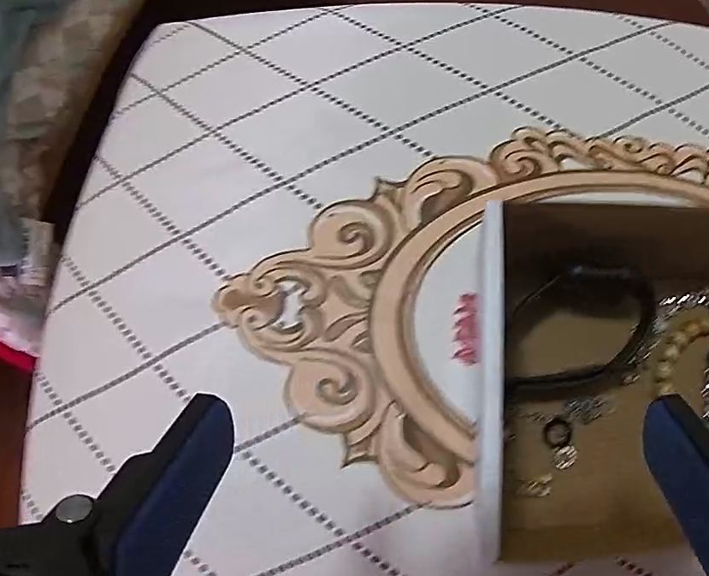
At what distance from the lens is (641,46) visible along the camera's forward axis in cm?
27.5

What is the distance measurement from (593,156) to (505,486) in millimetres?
175

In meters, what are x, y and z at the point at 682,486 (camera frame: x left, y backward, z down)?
(-0.062, -0.083, 0.041)

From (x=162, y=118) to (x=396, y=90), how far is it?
0.15m

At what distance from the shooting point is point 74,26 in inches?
15.41

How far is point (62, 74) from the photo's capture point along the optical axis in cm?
39.1

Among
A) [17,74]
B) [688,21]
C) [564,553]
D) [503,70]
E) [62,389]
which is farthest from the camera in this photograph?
[688,21]

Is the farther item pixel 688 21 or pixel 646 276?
pixel 688 21

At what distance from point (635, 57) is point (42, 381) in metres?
0.41

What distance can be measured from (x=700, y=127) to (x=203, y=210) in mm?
292

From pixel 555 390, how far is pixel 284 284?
5.35 inches

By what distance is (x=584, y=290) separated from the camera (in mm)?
225

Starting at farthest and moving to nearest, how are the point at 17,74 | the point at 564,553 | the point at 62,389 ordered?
the point at 17,74 → the point at 62,389 → the point at 564,553

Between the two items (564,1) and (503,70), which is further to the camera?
(564,1)

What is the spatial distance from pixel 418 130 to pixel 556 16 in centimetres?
13.4

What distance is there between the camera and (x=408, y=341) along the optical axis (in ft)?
0.77

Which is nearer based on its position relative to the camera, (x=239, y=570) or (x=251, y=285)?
(x=239, y=570)

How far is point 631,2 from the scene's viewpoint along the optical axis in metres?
0.86

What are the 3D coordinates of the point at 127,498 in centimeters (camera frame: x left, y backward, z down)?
(4.0, -8.1, 3.7)

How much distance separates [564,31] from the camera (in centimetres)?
28.7

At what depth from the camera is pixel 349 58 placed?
0.989ft

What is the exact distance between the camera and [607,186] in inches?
9.68

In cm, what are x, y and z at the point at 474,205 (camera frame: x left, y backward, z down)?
(-5.9, -25.5, -4.1)
